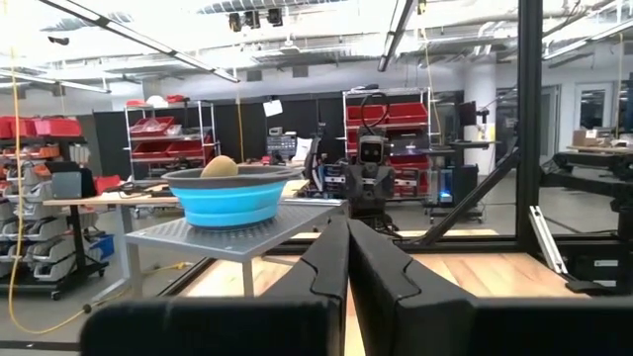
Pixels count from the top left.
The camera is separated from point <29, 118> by 2.58 m.
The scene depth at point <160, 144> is 4.98 m.
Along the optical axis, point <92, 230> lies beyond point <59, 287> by 0.61 m.
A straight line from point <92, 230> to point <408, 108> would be 3.89 m long.
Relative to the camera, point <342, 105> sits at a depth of 4.87 m.
